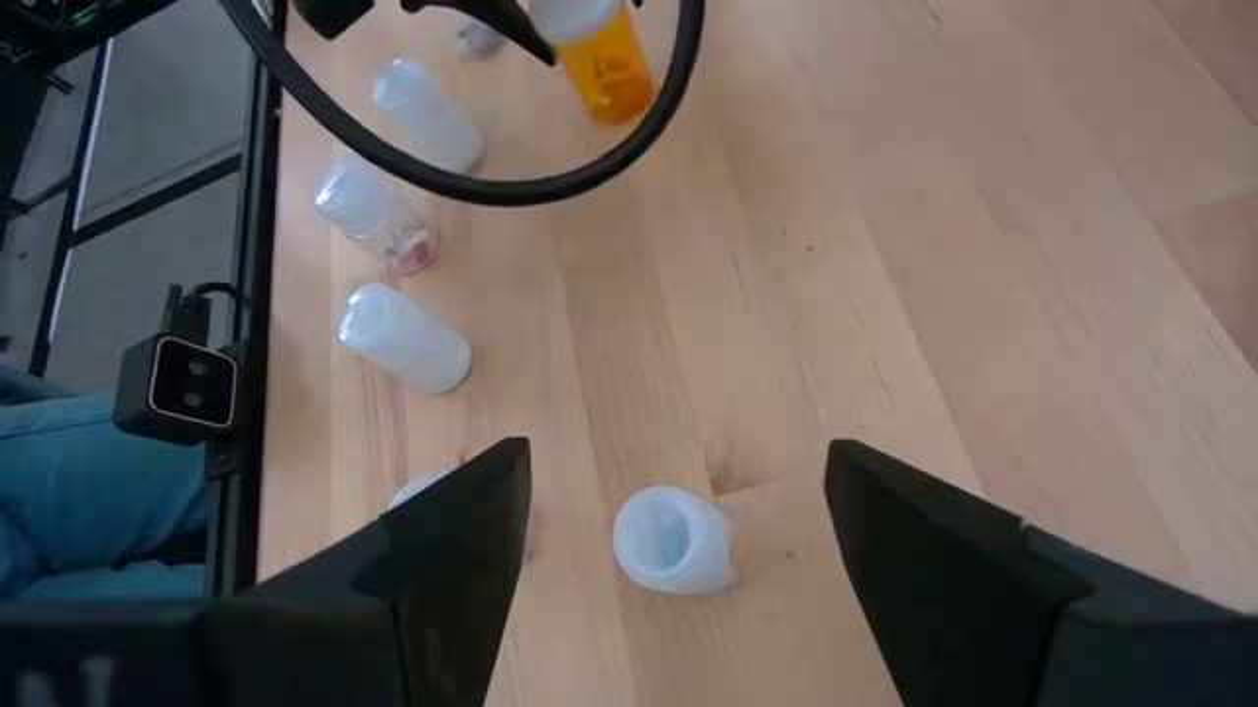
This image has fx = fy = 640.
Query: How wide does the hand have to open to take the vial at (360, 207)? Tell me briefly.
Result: 0.03 m, roughly.
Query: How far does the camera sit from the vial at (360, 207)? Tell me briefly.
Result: Its depth is about 0.31 m.
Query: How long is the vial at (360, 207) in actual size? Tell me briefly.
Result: I'd put the vial at (360, 207) at 0.07 m.
